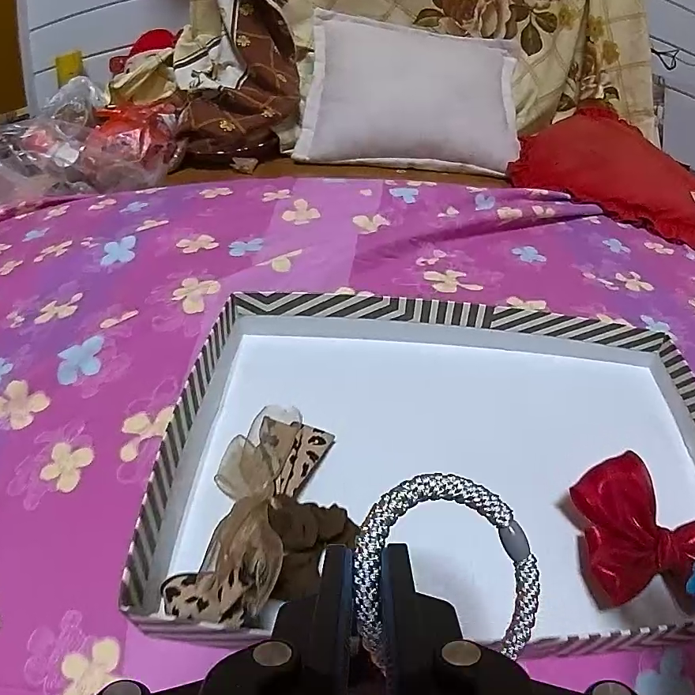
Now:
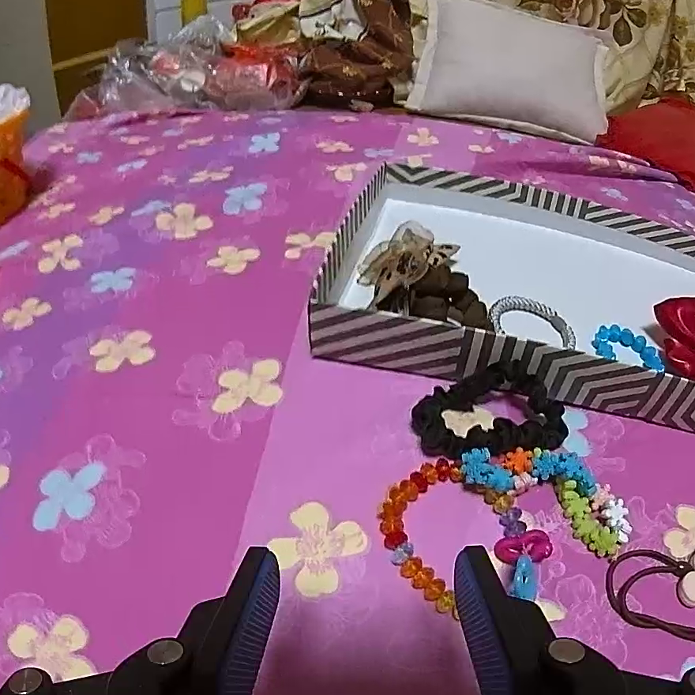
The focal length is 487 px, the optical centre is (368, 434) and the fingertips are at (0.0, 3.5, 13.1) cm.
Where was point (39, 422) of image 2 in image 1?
out of view
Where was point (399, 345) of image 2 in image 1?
[239, 642]
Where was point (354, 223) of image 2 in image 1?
[193, 399]
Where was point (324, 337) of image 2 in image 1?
[154, 630]
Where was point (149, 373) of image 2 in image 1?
out of view
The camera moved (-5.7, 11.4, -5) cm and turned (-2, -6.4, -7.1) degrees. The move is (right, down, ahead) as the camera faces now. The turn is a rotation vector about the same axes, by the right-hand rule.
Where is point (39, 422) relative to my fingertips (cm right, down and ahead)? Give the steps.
In image 1: out of view, so can't triangulate
Depth: about 22.1 cm
Right of the camera: about -17.9 cm
Down from the camera: about -0.7 cm
From the fingertips = (right, down, depth) - fingertips = (-17.9, -0.7, 22.1) - (0.0, 3.5, 13.1) = (-17.9, -4.2, 9.0) cm
Between the fingers? no
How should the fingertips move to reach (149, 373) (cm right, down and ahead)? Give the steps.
In image 1: out of view, so can't triangulate
Depth: about 24.6 cm
Right of the camera: about -12.0 cm
Down from the camera: about -3.3 cm
From the fingertips = (right, down, depth) - fingertips = (-12.0, -3.3, 24.6) - (0.0, 3.5, 13.1) = (-12.0, -6.8, 11.5) cm
Between the fingers? no
